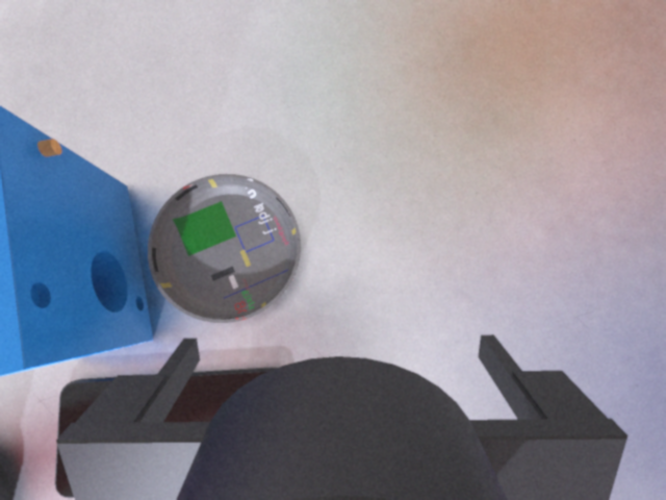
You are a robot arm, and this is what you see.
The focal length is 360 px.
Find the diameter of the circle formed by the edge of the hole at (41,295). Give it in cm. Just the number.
1.2
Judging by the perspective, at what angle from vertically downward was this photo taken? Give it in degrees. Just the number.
9
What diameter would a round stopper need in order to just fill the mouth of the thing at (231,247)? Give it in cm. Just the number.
10.3
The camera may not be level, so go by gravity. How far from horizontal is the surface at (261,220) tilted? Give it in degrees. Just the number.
0
